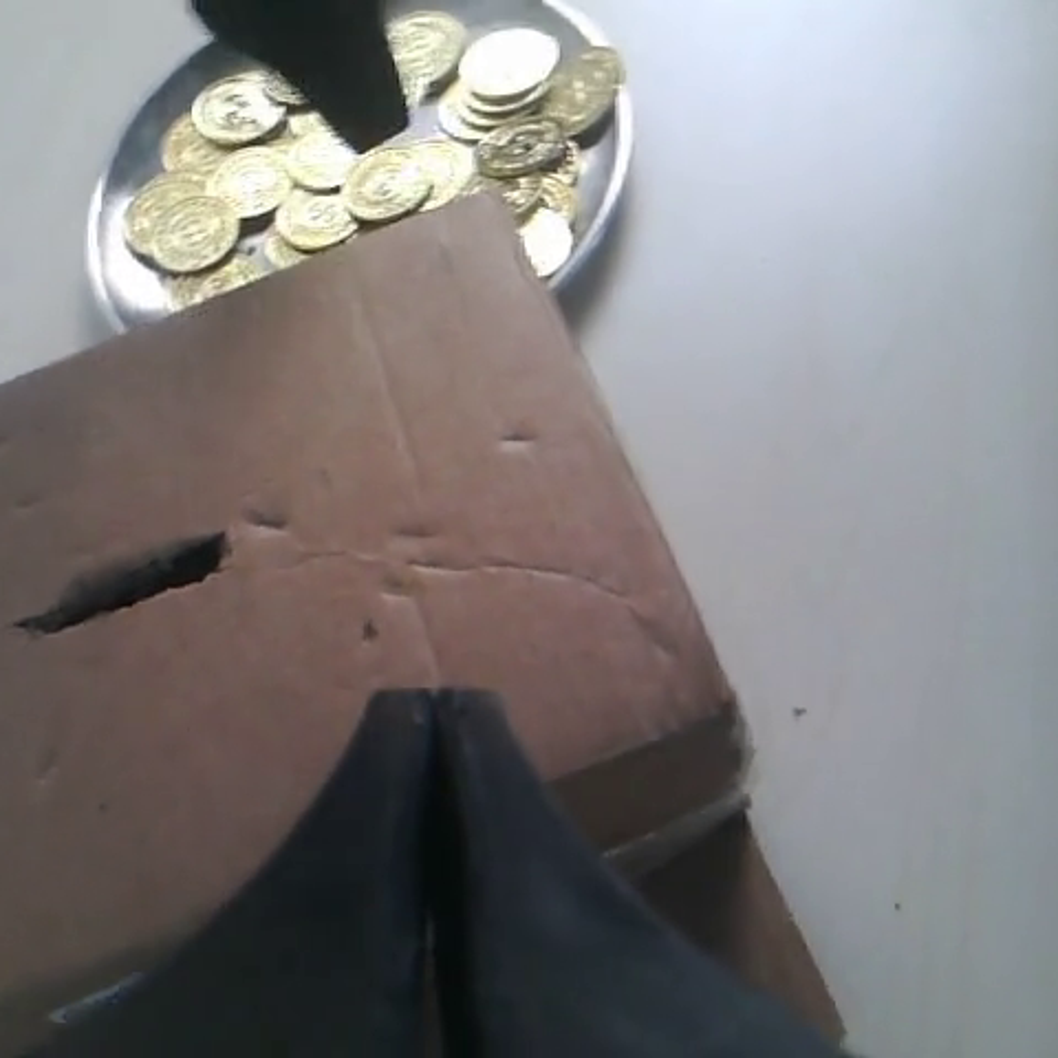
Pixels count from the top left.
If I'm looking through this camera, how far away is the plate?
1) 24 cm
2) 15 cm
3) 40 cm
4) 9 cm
3)
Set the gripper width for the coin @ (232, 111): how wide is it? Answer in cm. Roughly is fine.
3 cm
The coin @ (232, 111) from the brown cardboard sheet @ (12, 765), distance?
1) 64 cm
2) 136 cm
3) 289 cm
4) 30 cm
4)
